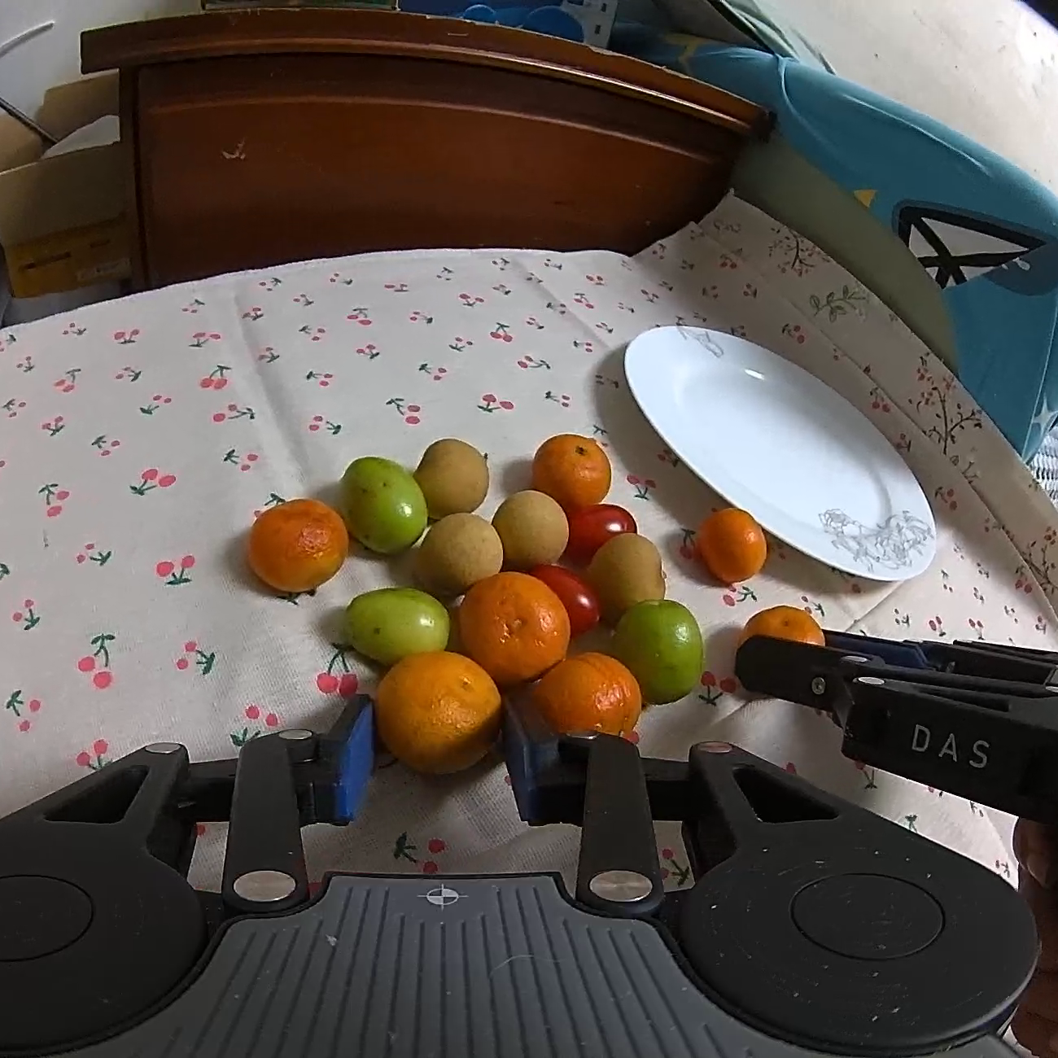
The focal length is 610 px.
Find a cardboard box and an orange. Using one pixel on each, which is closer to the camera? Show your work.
Cardboard box: pixel (60, 207), depth ≈ 36.9 cm
Orange: pixel (435, 703), depth ≈ 15.0 cm
Compare the depths: 15.0 < 36.9
Closer: orange
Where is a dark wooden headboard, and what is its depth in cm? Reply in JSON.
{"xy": [277, 133], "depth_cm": 29.9}
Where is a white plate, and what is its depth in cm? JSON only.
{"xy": [770, 439], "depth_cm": 29.8}
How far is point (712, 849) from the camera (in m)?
0.074
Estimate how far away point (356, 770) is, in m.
0.114
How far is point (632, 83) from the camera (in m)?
0.307
